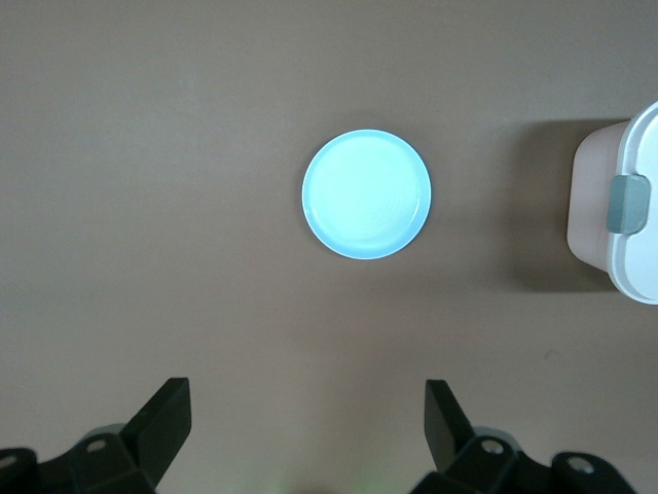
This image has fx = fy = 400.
depth from camera for the spot at pixel x=49, y=289
Answer in centimetres. Round it. Use a full sentence.

Measured from the camera, the spot at pixel x=49, y=289 is 61 centimeters away.

Depth to the spot at pixel x=217, y=421, please. Answer in centimetres. Round it. Use a full sentence.

The depth of the spot at pixel x=217, y=421 is 66 centimeters.

quick q: the spot at pixel x=390, y=425 farther from cam than the spot at pixel x=638, y=195?

yep

Report the depth value at the spot at pixel x=16, y=242. Answer in centimetres. Round it. Use a full sentence.

The depth of the spot at pixel x=16, y=242 is 60 centimeters.

Please determine how far apart the spot at pixel x=356, y=342 and the spot at pixel x=16, y=242 are. Answer in centimetres. Round it. Use a full sentence.

The real-world distance between the spot at pixel x=356, y=342 and the spot at pixel x=16, y=242 is approximately 54 centimeters.

camera to the spot at pixel x=288, y=408 distance pls
Answer in centimetres. Round it. Use a full sentence.

The scene depth at the spot at pixel x=288, y=408 is 65 centimeters.

